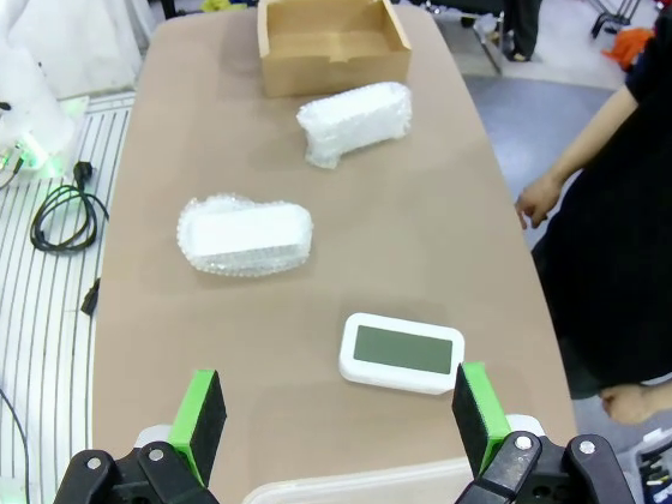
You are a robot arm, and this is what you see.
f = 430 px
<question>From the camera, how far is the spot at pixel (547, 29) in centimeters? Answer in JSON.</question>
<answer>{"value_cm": 250.5}</answer>
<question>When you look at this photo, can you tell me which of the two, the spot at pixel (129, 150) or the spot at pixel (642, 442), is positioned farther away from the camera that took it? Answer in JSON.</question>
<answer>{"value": "spot at pixel (642, 442)"}</answer>
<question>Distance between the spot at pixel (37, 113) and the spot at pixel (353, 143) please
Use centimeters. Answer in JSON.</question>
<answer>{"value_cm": 63.4}</answer>
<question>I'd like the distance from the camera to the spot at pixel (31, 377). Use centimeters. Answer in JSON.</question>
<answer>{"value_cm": 58.3}</answer>
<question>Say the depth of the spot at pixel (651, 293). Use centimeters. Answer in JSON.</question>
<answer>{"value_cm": 49.3}</answer>
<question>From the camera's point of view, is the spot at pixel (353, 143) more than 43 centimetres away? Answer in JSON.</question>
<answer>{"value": true}</answer>
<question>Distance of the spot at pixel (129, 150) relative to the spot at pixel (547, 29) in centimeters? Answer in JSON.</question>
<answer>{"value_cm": 293.5}</answer>
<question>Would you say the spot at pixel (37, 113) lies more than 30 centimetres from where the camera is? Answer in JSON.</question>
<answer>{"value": true}</answer>
